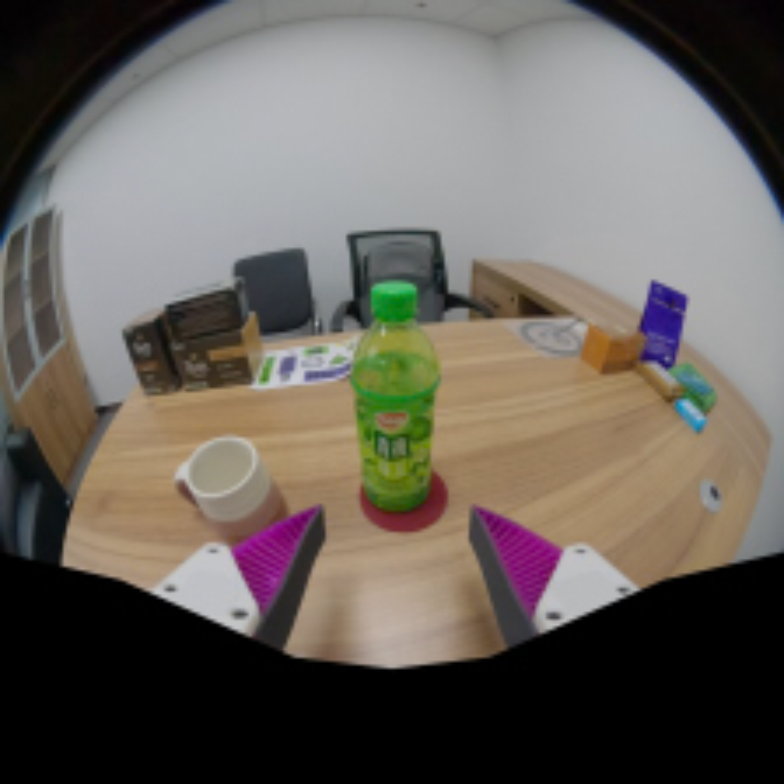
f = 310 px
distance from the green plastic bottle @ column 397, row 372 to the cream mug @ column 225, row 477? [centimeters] Best guess: 20.9 cm.
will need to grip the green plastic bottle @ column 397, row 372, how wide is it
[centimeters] Maybe 5.3 cm.
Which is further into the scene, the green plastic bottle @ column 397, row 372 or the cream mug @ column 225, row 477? That would be the cream mug.
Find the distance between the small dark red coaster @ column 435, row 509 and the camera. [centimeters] Estimated at 28.0 cm.
